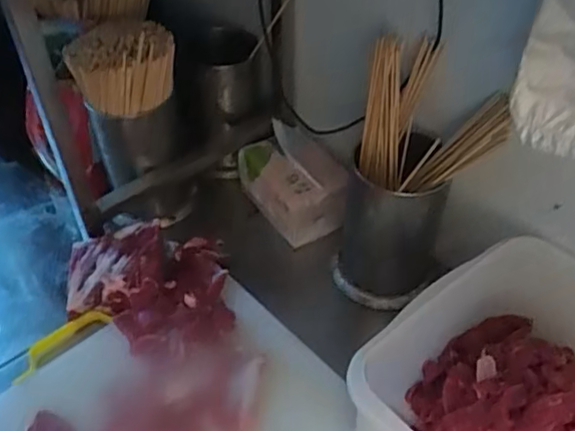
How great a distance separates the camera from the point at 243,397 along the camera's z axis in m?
0.569

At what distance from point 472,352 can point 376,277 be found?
0.546 ft

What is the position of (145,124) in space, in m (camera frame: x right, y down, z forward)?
(-0.150, -0.096, 0.644)

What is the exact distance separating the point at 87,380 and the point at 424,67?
435 millimetres

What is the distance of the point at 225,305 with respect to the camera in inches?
24.40

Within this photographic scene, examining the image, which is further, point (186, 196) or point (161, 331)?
point (186, 196)

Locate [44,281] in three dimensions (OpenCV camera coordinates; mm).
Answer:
(-277, 75, 695)

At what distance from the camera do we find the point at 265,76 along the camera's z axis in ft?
2.372

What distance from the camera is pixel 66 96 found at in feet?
2.160

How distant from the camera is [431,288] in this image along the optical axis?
50.7cm

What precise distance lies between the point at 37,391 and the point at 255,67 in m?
0.414

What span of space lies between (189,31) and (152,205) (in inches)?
8.58

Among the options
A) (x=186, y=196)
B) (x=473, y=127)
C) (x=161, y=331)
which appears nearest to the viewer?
(x=473, y=127)

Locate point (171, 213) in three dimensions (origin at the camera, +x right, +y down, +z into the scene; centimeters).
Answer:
(-14.0, -0.2, 73.4)

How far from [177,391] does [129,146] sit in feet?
0.898

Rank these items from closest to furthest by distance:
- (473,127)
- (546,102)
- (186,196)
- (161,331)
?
(546,102) → (473,127) → (161,331) → (186,196)

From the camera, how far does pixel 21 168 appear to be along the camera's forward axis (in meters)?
0.809

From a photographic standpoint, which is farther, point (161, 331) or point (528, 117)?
point (161, 331)

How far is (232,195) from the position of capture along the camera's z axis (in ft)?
2.537

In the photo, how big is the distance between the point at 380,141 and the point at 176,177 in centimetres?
24.4

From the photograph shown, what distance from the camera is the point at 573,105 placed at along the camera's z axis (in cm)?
43.9

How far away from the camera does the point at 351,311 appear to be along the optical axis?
0.835 meters

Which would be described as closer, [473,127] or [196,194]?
[473,127]
